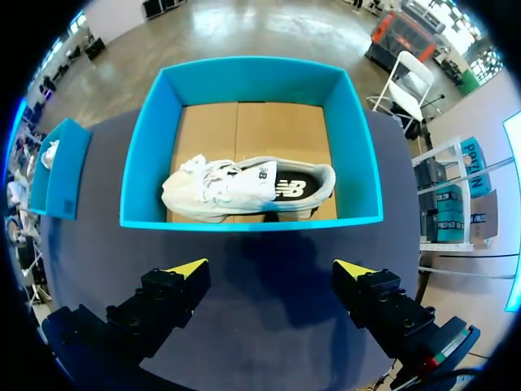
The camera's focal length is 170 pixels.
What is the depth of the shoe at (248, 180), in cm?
24.2
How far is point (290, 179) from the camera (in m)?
0.289
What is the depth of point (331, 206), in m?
0.344
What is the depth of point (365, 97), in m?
1.427
